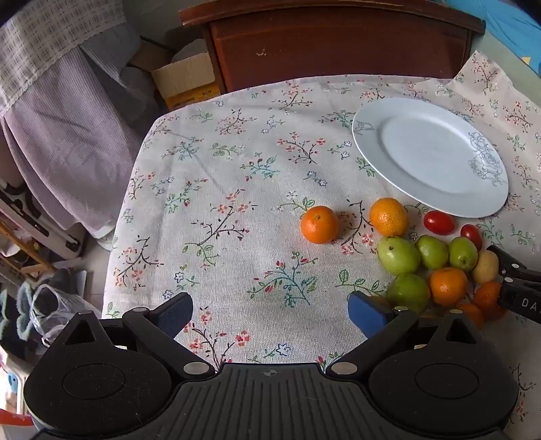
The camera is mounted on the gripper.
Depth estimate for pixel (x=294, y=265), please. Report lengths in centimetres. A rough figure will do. Estimated at 19cm.
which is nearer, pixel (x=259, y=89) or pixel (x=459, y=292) Looks like pixel (x=459, y=292).
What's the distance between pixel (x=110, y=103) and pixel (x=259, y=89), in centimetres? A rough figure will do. Best guess: 28cm.
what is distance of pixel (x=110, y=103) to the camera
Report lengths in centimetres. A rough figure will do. That's 35cm.
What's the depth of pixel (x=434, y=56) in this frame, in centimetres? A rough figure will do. 28cm.
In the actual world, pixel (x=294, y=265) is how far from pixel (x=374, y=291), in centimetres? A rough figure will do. I'd say 6cm.
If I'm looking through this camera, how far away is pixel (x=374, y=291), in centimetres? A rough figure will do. Maybe 17cm.
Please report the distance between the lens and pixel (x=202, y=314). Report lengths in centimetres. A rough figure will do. 18cm or so.
